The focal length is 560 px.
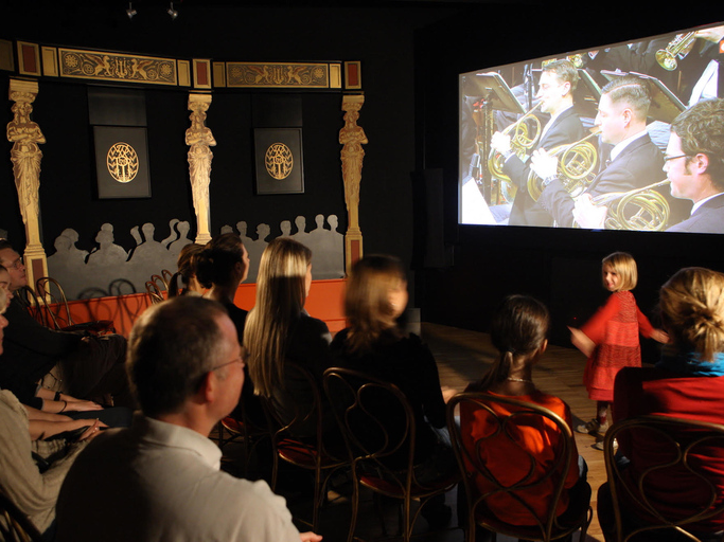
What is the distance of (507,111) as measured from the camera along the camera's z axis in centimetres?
599

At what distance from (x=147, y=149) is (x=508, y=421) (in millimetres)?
5510

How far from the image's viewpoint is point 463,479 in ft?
5.68

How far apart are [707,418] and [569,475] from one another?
1.33 feet

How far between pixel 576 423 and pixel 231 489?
3.17 m

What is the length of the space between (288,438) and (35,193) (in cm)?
435

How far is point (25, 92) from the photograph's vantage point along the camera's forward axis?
206 inches

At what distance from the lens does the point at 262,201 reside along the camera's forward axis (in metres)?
6.67

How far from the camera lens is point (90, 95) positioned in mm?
5681

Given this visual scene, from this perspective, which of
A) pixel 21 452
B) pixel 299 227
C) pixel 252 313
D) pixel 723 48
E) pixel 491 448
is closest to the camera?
pixel 21 452

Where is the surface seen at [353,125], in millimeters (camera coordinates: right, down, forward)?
(-104, -1788, 6832)

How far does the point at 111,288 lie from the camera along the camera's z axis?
19.0 feet

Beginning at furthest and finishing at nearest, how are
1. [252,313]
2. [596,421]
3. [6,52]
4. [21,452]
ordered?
1. [6,52]
2. [596,421]
3. [252,313]
4. [21,452]

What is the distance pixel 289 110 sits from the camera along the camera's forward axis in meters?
6.63

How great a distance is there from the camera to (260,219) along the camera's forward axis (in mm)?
6679

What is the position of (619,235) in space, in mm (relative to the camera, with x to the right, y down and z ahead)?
(2342, -323, 5069)

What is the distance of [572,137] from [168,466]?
5316 millimetres

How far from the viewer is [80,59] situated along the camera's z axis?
5501 mm

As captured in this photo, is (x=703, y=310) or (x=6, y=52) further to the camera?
(x=6, y=52)

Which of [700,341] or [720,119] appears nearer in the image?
[700,341]

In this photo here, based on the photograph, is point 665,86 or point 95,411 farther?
point 665,86

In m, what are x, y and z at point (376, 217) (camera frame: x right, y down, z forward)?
(0.19, -0.69, 7.13)

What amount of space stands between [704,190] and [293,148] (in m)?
4.28
